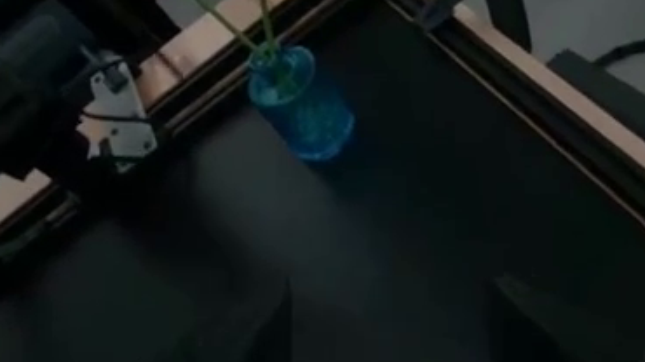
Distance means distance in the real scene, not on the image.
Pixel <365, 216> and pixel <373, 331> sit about 10cm from each other.
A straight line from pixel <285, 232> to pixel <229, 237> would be 6cm long.
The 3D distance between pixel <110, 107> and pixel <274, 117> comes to 28cm.
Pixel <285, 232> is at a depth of 48cm.
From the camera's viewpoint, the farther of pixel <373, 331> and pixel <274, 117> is pixel <274, 117>.
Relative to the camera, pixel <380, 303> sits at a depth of 41cm.
